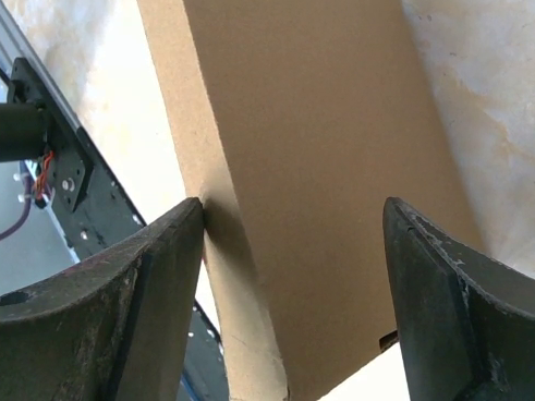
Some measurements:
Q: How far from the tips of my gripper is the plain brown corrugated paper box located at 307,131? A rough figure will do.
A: about 0.03 m
